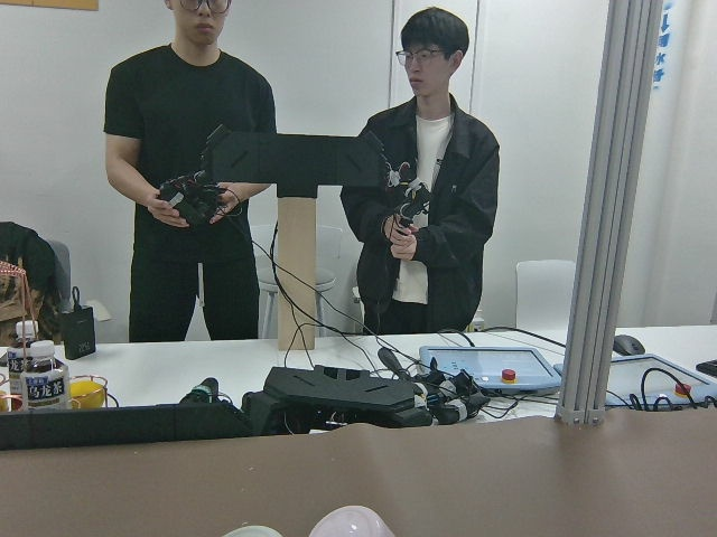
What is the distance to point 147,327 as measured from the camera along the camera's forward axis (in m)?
1.76

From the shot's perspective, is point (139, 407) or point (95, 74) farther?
point (95, 74)

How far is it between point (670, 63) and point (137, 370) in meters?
2.70

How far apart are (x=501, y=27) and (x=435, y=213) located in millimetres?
1418

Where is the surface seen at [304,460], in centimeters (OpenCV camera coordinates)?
(-7.3, 25.0, 68.9)

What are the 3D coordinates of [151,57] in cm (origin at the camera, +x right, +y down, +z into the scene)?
(-61.1, -63.1, 153.2)

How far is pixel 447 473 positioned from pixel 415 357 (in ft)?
2.08

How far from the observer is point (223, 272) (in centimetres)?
177.7

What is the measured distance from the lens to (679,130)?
2.49 metres

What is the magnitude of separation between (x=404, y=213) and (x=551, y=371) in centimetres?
53.7

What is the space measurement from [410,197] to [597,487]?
0.87 m

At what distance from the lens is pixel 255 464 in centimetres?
67.8

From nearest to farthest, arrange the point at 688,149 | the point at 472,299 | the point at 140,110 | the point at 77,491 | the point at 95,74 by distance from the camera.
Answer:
the point at 77,491 → the point at 140,110 → the point at 472,299 → the point at 95,74 → the point at 688,149

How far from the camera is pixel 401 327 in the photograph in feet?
5.64

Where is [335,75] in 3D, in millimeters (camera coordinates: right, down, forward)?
(-114, -945, 2508)

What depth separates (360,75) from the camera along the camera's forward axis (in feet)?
8.29

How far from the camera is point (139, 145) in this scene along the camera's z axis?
1572mm

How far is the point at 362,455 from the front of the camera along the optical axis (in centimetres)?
69.9

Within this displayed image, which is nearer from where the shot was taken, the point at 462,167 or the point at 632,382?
the point at 632,382

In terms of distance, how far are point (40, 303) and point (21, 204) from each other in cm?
58.0

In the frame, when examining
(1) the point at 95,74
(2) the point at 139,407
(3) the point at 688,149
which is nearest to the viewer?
(2) the point at 139,407

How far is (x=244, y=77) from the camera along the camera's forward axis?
1.63 metres

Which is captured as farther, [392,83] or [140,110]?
[392,83]
